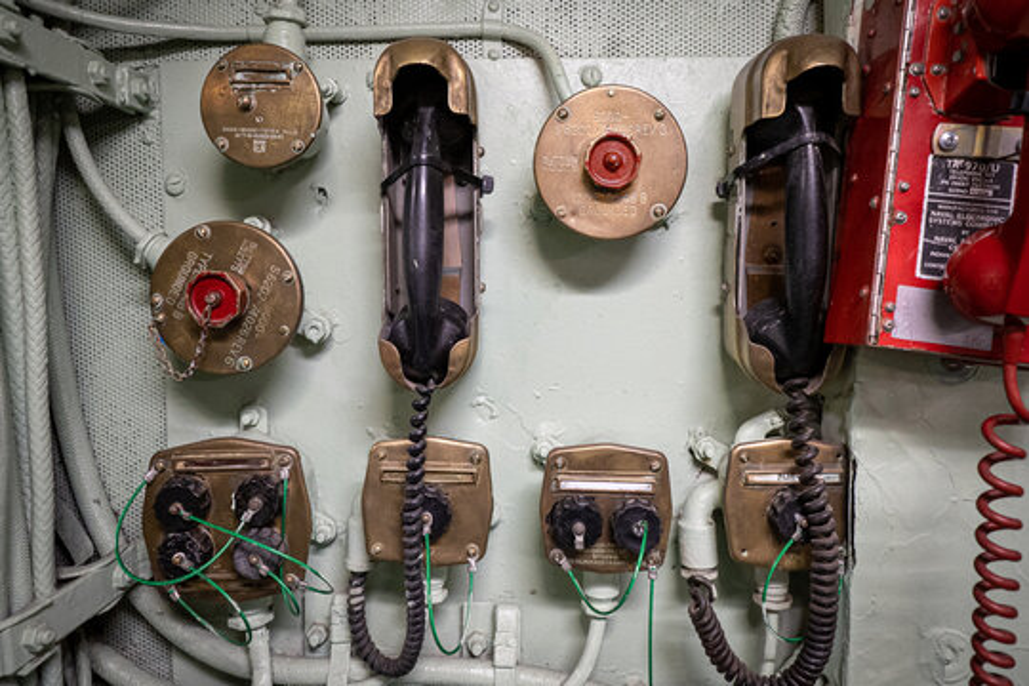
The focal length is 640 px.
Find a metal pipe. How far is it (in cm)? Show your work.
Position in the image: (105, 195)
Edge pixels: (61, 6), (155, 263)
Size in pixels = √((155 - 61)² + (263 - 6)²) = 274 px
Physical size ≈ 23.3 cm
Distance = focal length · physical size / size in pixels = 640 · 23.3 / 274 = 54.4 cm
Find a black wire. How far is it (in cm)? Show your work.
Position in the image: (408, 561)
Edge pixels: (385, 675), (431, 382)
Size in pixels = √((431 - 385)² + (675 - 382)²) = 297 px
Physical size ≈ 23.2 cm
Distance = focal length · physical size / size in pixels = 640 · 23.2 / 297 = 50.0 cm
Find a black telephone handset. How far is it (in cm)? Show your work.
Position in the image: (801, 233)
Edge pixels: (793, 378), (805, 77)
Size in pixels = √((805 - 793)² + (378 - 77)²) = 301 px
Physical size ≈ 21.9 cm
Distance = focal length · physical size / size in pixels = 640 · 21.9 / 301 = 46.6 cm
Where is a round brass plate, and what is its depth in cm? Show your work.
Position in the image: (580, 140)
Edge pixels: (559, 218), (662, 105)
Size in pixels = √((662 - 559)² + (218 - 105)²) = 153 px
Physical size ≈ 11.5 cm
Distance = focal length · physical size / size in pixels = 640 · 11.5 / 153 = 48.1 cm
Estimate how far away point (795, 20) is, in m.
0.518
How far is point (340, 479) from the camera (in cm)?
58.2
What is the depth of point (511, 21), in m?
0.546
